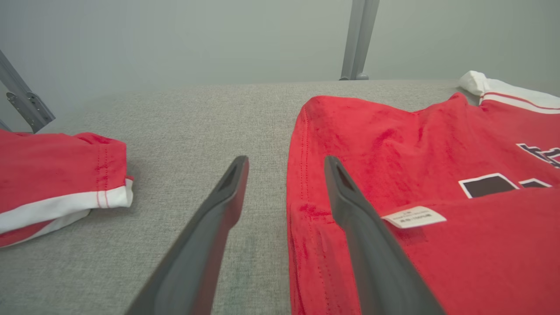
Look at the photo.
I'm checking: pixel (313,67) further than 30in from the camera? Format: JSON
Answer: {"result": false}
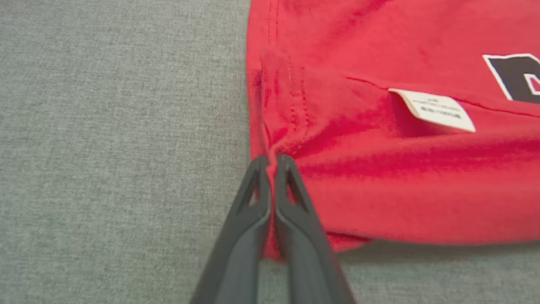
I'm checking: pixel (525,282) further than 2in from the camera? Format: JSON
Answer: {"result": true}
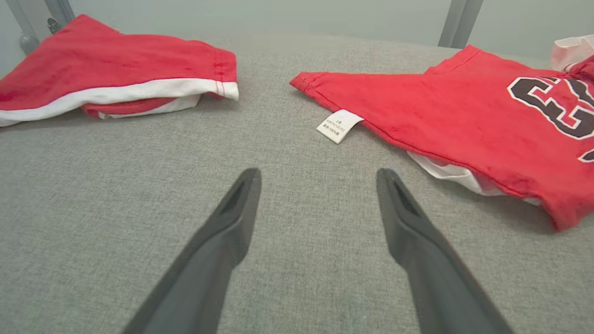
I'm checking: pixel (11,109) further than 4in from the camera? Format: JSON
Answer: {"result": true}
